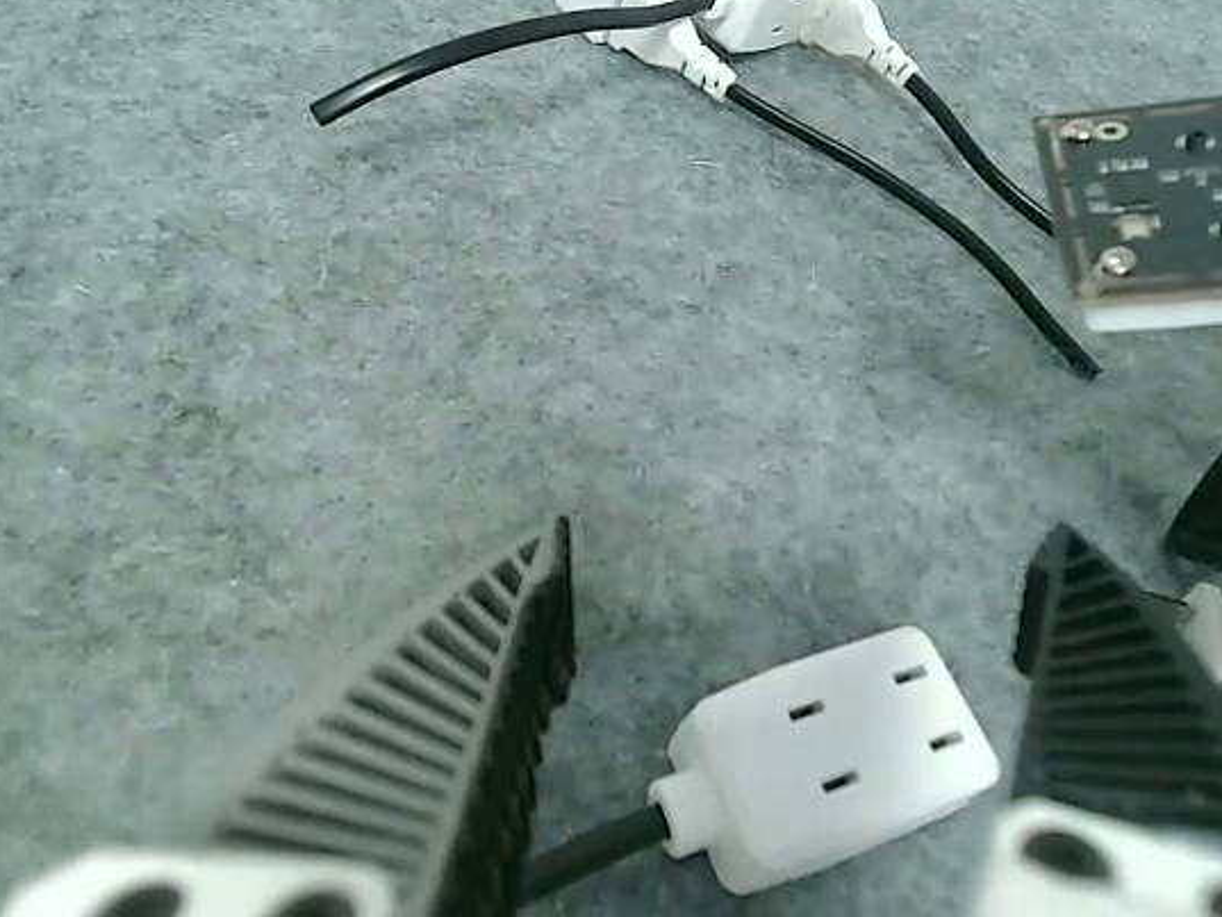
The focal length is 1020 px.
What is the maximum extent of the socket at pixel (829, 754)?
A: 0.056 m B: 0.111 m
A
